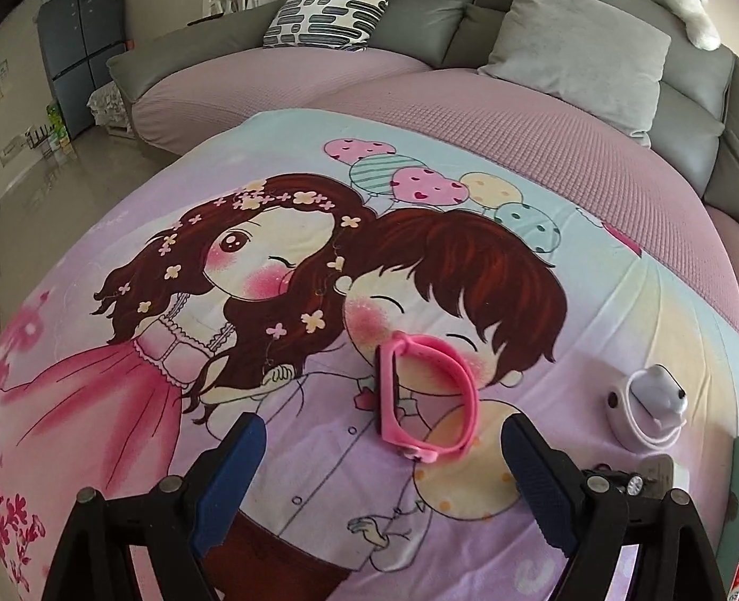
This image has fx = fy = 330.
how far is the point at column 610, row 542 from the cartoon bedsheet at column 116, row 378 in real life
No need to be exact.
around 230 millimeters
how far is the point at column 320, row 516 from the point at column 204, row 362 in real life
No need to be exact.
around 100 millimeters
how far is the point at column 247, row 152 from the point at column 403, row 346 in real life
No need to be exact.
around 246 millimeters
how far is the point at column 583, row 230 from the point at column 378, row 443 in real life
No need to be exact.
around 244 millimeters
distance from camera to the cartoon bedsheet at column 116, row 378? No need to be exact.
around 148 millimeters
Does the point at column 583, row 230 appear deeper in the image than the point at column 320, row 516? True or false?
true
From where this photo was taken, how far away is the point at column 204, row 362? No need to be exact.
around 159 millimeters
